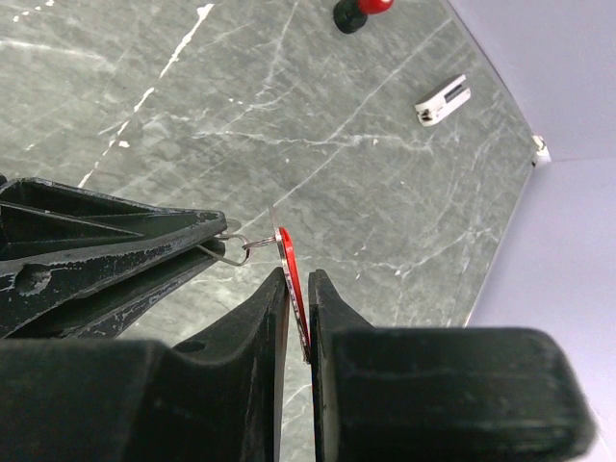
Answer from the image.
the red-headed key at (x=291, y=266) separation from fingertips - 23 mm
